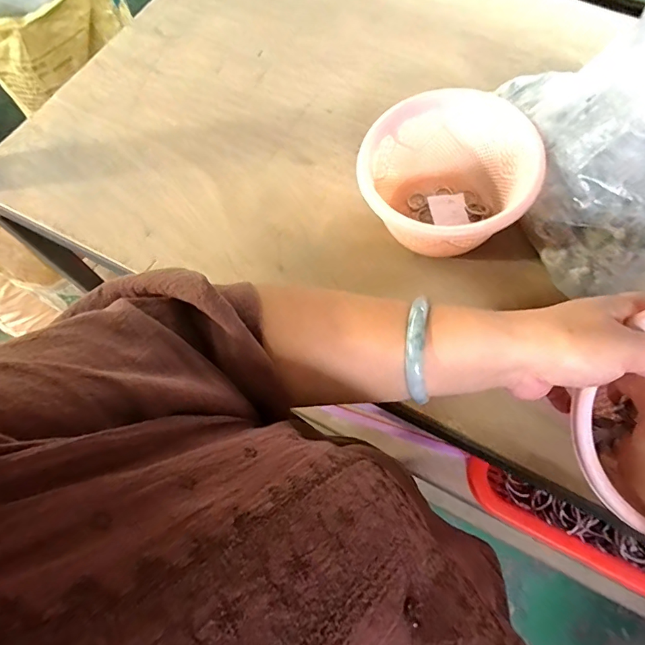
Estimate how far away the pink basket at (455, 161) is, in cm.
40.8
